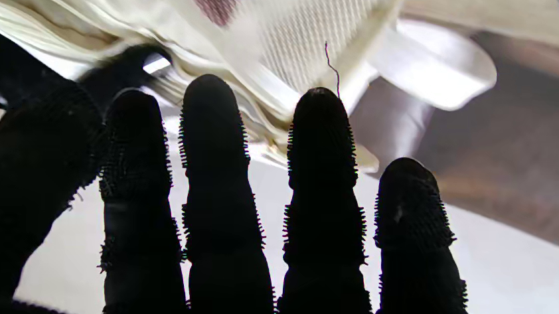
### Is the distance from the camera to the spot at pixel (x=457, y=193) smaller than the distance from the camera to the spot at pixel (x=269, y=171)?
(A) Yes (B) No
A

### Is the distance from the camera to the spot at pixel (x=353, y=65) smaller than the distance from the camera to the spot at pixel (x=447, y=307)?
(A) No (B) Yes
A

### Is the distance from the camera to the spot at pixel (x=358, y=44) smaller than the distance from the camera to the spot at pixel (x=540, y=186)?
(A) No (B) Yes
B

### What's the depth to the spot at pixel (x=520, y=127)?
(A) 465 mm (B) 326 mm
A

